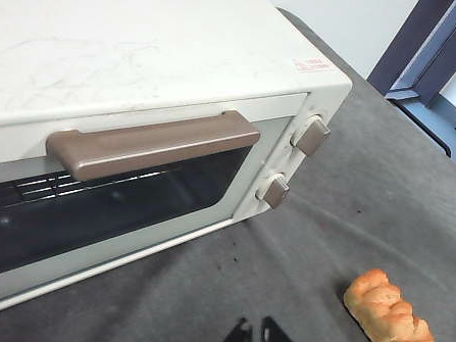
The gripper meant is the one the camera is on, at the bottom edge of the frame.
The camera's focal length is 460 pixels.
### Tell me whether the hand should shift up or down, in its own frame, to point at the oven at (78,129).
up

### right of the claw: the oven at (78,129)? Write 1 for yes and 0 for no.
0

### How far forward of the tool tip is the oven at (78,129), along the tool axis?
13.6 centimetres

